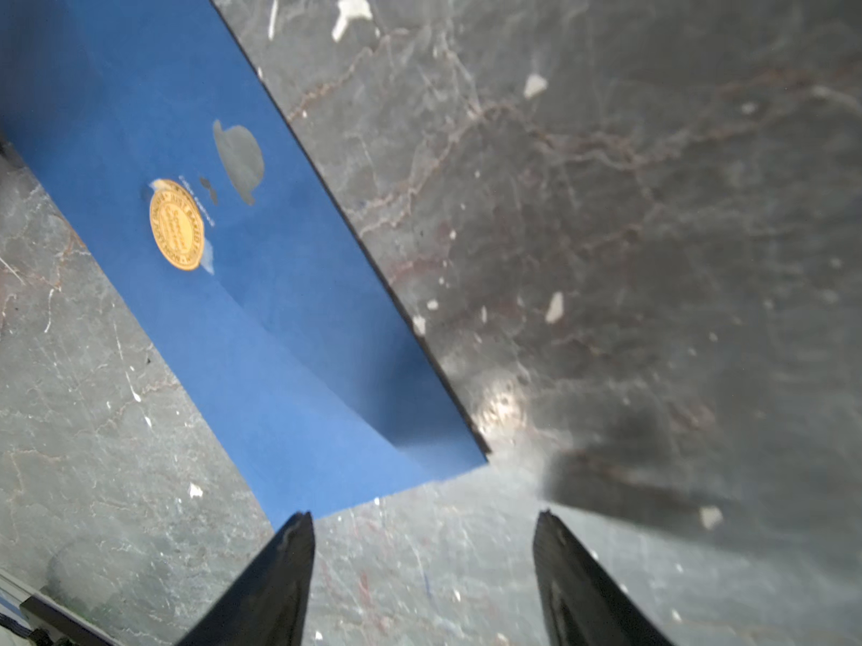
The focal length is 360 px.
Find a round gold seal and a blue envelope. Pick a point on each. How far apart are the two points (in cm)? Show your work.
Round gold seal: at (176, 223), depth ≈ 12.4 cm
Blue envelope: at (126, 95), depth ≈ 11.5 cm
Offset in the image plane ≈ 3.7 cm
Depth offset = 12.4 − 11.5 = 0.9 cm
Total distance = √(offset in the image plane² + depth offset²) = √(3.7² + 0.9²) = 3.8 cm
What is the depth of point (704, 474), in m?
0.085
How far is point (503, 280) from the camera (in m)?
0.089
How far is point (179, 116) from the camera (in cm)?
11.0
